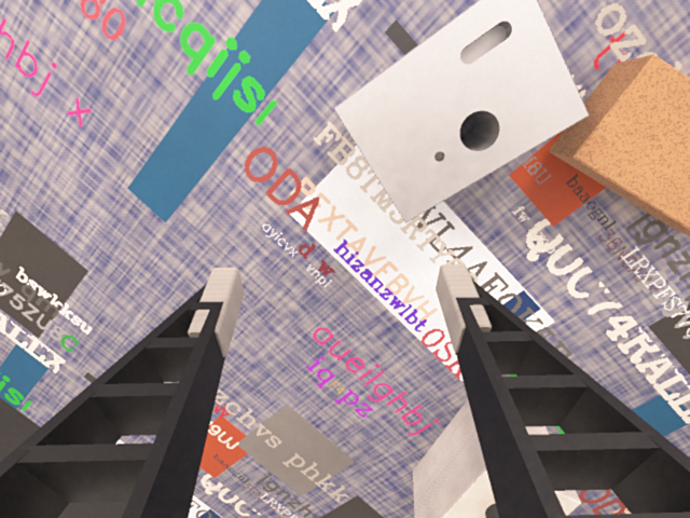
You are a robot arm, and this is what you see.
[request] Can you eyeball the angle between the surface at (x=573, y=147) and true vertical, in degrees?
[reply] 1
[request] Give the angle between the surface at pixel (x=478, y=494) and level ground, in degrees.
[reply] 0
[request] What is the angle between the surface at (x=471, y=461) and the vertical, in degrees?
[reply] 0
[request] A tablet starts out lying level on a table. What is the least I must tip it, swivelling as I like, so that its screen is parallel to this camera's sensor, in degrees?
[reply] 22
